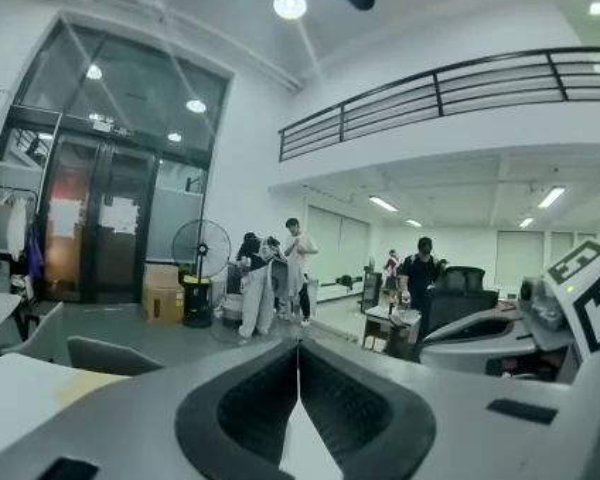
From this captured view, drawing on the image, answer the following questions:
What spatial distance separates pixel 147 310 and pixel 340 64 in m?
5.14

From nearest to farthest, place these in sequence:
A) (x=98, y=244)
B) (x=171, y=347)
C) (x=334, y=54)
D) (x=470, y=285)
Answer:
(x=470, y=285) < (x=171, y=347) < (x=98, y=244) < (x=334, y=54)

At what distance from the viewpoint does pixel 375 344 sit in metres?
2.59

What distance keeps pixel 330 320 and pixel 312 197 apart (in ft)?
8.68

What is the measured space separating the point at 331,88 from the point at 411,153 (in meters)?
2.19

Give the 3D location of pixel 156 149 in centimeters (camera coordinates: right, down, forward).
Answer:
(-230.0, -146.3, 288.0)

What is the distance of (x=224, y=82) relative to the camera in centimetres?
350.3

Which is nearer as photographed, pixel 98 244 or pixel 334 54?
pixel 98 244

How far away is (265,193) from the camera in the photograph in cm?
397.7

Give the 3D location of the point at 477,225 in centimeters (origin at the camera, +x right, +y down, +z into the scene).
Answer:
(407.8, -32.1, 411.6)

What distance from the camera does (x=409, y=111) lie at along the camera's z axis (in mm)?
2352

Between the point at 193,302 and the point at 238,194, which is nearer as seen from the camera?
the point at 193,302

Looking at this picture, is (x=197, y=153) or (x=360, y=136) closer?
(x=360, y=136)

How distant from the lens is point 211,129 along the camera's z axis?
137.01 inches

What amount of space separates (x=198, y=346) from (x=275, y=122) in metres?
4.13

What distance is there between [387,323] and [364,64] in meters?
4.01

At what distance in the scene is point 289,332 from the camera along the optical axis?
9.420 feet

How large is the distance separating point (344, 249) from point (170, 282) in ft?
13.74

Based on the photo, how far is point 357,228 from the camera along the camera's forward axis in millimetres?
5788

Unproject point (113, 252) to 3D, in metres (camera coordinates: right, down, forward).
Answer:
(-2.766, 0.193, 2.562)

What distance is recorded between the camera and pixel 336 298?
5.24 metres

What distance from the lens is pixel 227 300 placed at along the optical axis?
278.3cm

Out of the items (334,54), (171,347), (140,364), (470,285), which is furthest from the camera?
(334,54)
